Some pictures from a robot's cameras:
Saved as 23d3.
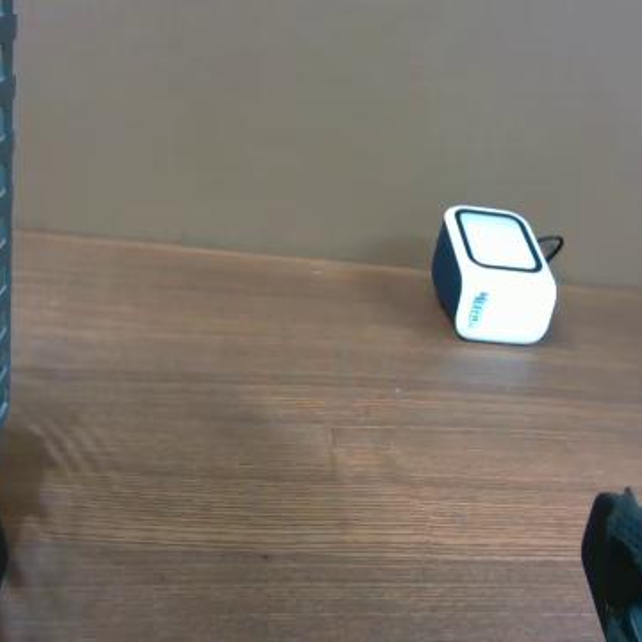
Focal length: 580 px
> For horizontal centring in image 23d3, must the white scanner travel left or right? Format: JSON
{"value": "left"}
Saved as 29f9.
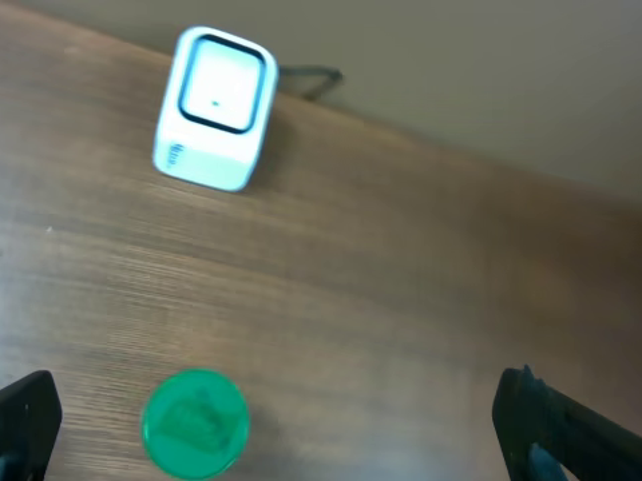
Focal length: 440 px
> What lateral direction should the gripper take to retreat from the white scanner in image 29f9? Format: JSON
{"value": "right"}
